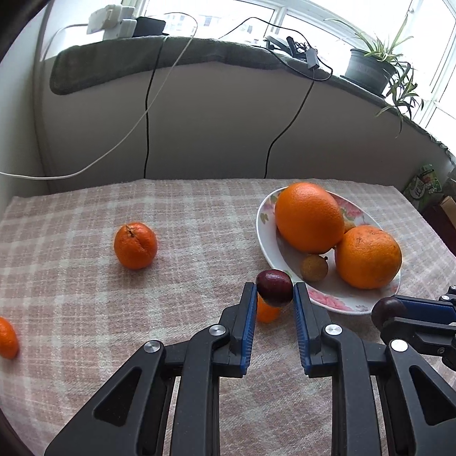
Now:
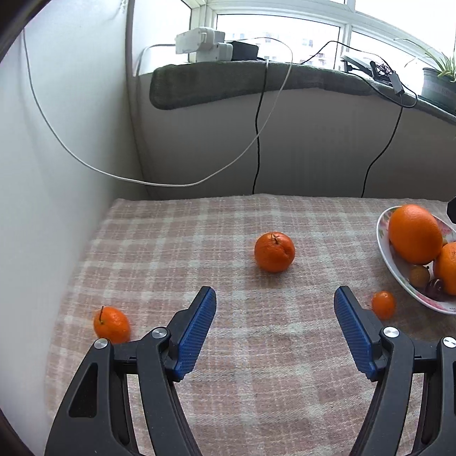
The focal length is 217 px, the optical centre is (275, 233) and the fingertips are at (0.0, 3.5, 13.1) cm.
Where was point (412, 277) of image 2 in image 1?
[303, 269]
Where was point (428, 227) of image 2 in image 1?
[322, 208]
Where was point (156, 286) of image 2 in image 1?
[33, 292]
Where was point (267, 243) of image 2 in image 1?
[122, 236]
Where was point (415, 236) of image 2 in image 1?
[306, 220]
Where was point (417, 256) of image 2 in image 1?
[309, 244]
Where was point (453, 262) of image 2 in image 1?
[358, 250]
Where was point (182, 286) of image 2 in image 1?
[53, 290]
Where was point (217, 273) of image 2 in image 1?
[83, 273]
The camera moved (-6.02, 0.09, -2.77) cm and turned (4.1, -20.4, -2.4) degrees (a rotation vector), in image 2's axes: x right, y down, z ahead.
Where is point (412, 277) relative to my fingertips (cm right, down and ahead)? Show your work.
In image 1: (303, 269)
Lens distortion: too large to triangulate
Depth ≈ 20.4 cm
Right of the camera ≈ 15.3 cm
Down from the camera ≈ 4.9 cm
Offset = (right, down, depth) − fingertips = (15.3, 4.9, 20.4) − (0.0, 3.5, 13.1) = (15.3, 1.4, 7.3) cm
If I closed now, would that point be between the fingertips? no
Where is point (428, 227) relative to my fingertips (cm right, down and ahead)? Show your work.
In image 1: (322, 208)
Lens distortion: too large to triangulate
Depth ≈ 19.5 cm
Right of the camera ≈ 16.9 cm
Down from the camera ≈ -0.7 cm
Offset = (right, down, depth) − fingertips = (16.9, -0.7, 19.5) − (0.0, 3.5, 13.1) = (16.9, -4.2, 6.4) cm
If I closed now, would that point be between the fingertips? no
